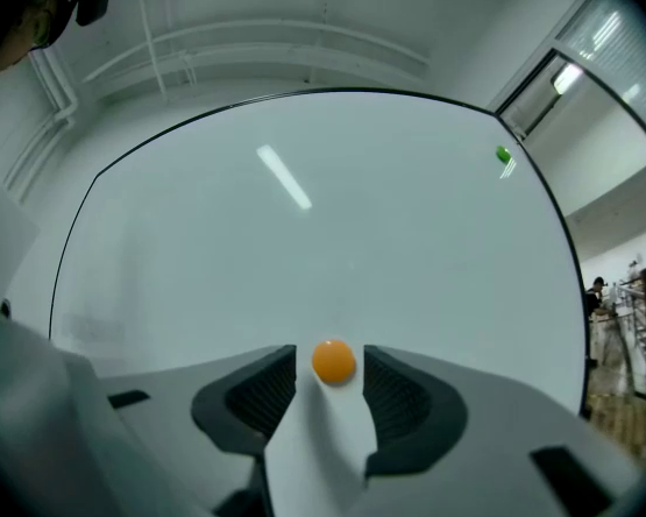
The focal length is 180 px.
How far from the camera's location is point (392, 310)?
4.96 inches

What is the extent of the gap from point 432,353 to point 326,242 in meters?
0.124

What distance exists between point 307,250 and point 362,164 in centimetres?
11.4

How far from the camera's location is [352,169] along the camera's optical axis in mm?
173

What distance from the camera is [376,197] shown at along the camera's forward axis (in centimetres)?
15.9

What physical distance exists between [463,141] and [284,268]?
0.976 feet

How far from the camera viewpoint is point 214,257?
0.500 feet

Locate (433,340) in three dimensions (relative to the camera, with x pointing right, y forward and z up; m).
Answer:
(0.086, 0.115, -0.064)

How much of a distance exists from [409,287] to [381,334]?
4.4 cm

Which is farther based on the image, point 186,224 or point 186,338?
point 186,224

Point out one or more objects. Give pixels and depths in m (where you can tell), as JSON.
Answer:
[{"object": "small orange magnet", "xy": [333, 361], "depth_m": 0.113}, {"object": "green magnet", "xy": [502, 156]}, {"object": "whiteboard", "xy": [305, 249], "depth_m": 0.148}]

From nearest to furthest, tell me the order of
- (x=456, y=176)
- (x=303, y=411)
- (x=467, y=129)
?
(x=303, y=411), (x=456, y=176), (x=467, y=129)

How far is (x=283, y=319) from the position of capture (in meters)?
0.131

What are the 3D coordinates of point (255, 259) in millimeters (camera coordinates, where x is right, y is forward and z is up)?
(-59, 149, -1)

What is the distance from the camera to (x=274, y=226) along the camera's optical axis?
15.7 cm

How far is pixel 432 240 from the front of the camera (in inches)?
5.55

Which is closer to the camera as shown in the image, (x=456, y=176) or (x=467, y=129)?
(x=456, y=176)

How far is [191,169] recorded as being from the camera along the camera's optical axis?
0.201 meters
